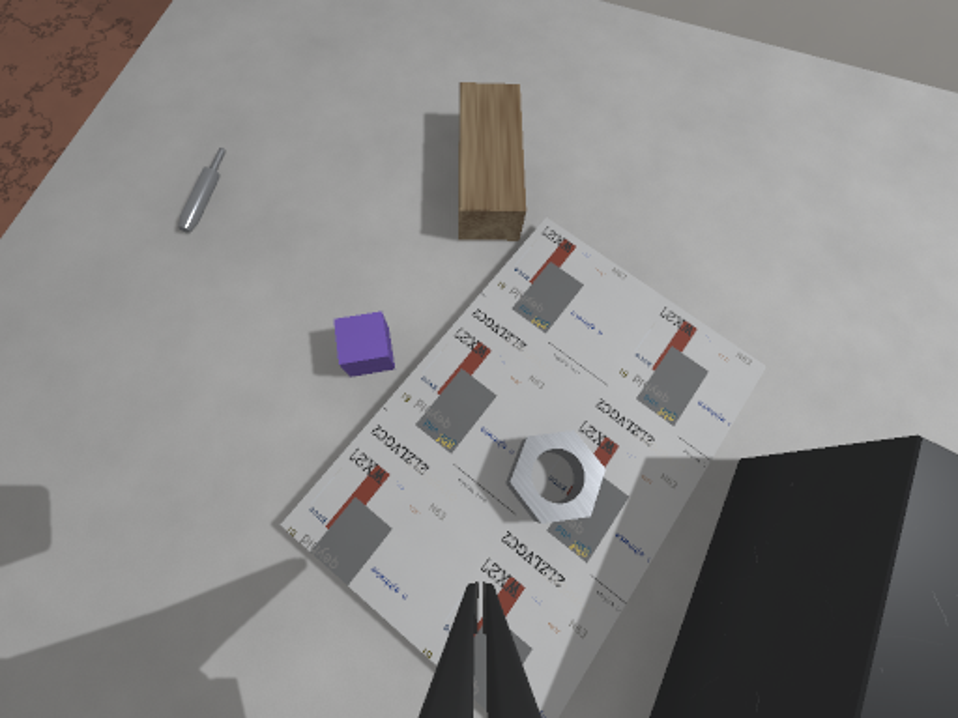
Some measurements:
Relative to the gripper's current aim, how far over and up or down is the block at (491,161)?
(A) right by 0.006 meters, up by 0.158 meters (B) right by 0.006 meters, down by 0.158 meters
(A) right by 0.006 meters, up by 0.158 meters
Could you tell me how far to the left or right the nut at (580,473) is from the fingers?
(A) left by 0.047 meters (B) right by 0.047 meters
(B) right by 0.047 meters
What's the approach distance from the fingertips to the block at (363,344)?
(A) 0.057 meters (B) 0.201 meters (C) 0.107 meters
(C) 0.107 meters
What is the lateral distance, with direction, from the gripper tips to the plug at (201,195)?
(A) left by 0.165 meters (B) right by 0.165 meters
(A) left by 0.165 meters
